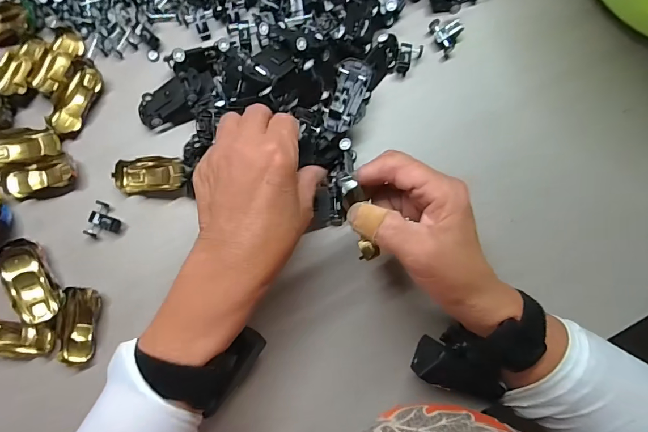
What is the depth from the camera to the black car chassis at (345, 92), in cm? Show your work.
Opposite edges: (360, 60), (338, 133)
Real size across the line of sight ~ 6.5 cm
Size in the image = sqrt((360 - 338)**2 + (133 - 60)**2) = 76 px
Focal length ~ 390 px
Distance = focal length * real size / size in the image = 390 * 6.5 / 76 = 33.4 cm
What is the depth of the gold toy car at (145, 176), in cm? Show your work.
Opposite edges: (113, 179), (187, 173)
Real size across the line of sight ~ 6.5 cm
Size in the image = sqrt((187 - 113)**2 + (179 - 173)**2) = 74 px
Distance = focal length * real size / size in the image = 390 * 6.5 / 74 = 34.3 cm
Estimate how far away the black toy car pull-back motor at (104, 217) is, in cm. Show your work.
Opposite edges: (83, 230), (123, 230)
Real size across the line of sight ~ 3.5 cm
Size in the image = 123 - 83 = 40 px
Distance = focal length * real size / size in the image = 390 * 3.5 / 40 = 34.1 cm
